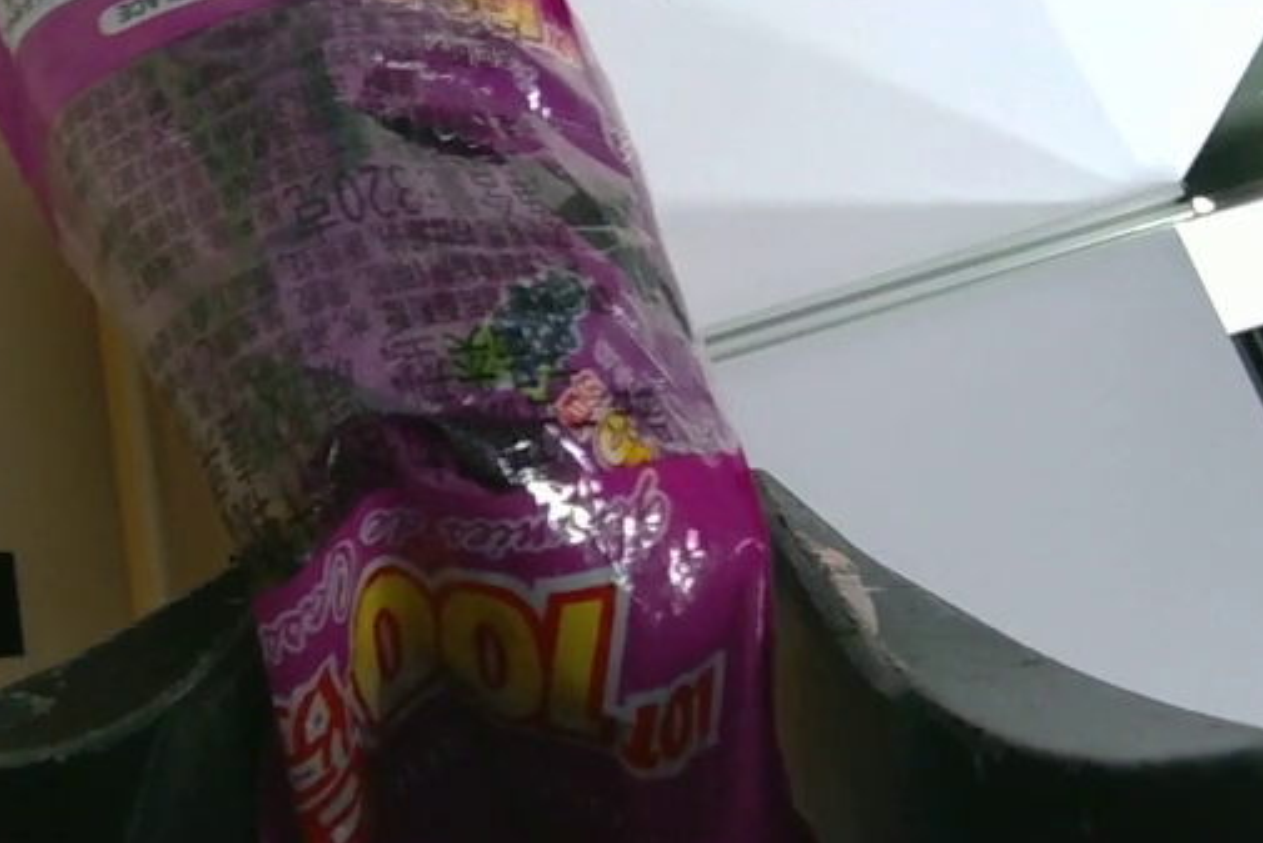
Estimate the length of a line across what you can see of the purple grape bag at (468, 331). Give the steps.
True size: about 4.6 cm
Edges: (186, 433), (666, 260)
Apparent size = sqrt((666 - 186)^2 + (433 - 260)^2) = 510 px
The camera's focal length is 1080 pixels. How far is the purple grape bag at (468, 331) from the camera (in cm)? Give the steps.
Distance from the camera = focal length * true size / apparent size = 1080 * 4.6 / 510 = 9.7 cm
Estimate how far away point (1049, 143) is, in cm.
81.1
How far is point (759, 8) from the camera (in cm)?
60.6
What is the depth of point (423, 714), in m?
0.093
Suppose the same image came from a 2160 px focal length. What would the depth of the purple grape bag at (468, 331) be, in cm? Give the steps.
Distance from the camera = focal length * true size / apparent size = 2160 * 4.6 / 510 = 19.5 cm
